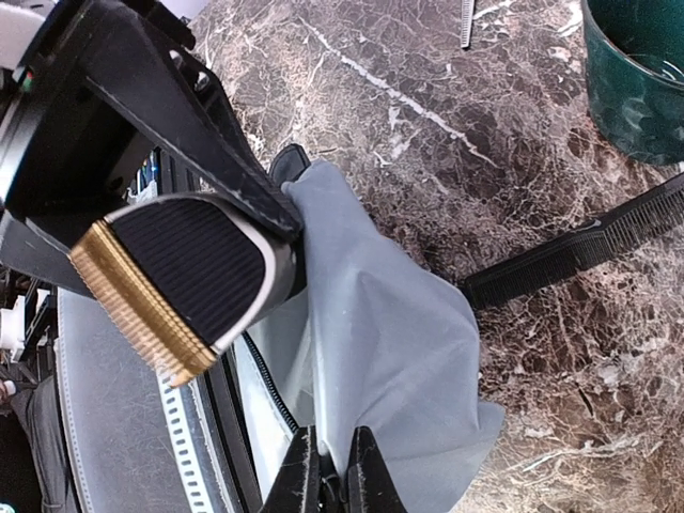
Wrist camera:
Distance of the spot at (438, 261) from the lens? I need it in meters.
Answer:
0.214
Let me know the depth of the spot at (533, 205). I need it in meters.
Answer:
0.187
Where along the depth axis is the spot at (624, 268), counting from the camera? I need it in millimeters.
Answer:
153
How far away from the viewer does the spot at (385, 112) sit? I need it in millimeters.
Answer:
255
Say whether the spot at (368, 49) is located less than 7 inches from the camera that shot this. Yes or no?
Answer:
no
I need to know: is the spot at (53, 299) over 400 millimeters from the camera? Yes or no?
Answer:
yes
